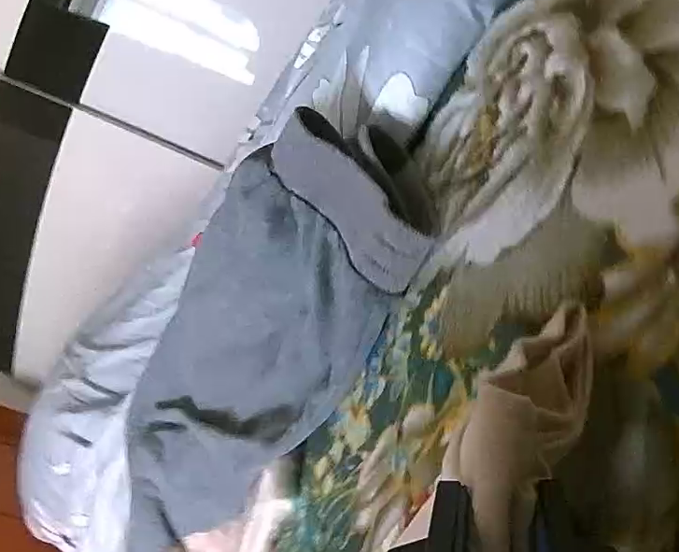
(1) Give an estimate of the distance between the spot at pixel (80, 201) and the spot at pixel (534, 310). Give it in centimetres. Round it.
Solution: approx. 172 centimetres
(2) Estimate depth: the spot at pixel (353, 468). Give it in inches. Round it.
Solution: approx. 12 inches
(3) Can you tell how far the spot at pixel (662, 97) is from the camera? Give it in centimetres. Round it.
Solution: approx. 18 centimetres
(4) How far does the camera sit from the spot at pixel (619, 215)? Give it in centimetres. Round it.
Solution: approx. 18 centimetres
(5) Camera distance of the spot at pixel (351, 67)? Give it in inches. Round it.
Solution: approx. 16 inches
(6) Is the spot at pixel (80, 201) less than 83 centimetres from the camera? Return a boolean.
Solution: false
